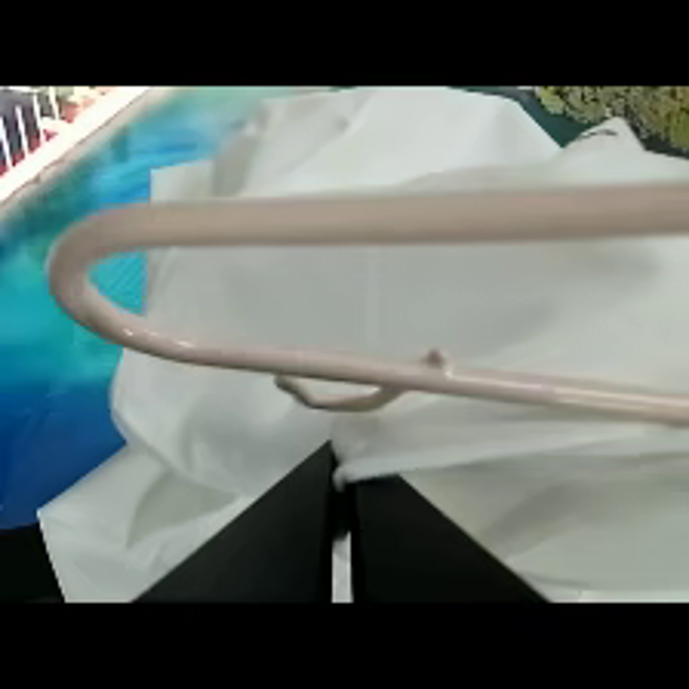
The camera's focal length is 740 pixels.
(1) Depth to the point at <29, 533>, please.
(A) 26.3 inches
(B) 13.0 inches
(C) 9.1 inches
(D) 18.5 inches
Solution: (B)
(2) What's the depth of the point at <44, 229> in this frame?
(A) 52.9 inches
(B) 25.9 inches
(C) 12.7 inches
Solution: (C)
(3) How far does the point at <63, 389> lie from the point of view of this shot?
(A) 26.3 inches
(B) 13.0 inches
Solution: (B)
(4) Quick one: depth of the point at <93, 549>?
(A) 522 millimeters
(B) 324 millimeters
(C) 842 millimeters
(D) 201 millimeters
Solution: (B)
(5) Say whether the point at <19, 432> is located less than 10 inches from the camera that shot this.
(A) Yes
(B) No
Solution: (B)
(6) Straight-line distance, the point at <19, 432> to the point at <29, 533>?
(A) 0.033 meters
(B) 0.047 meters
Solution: (B)
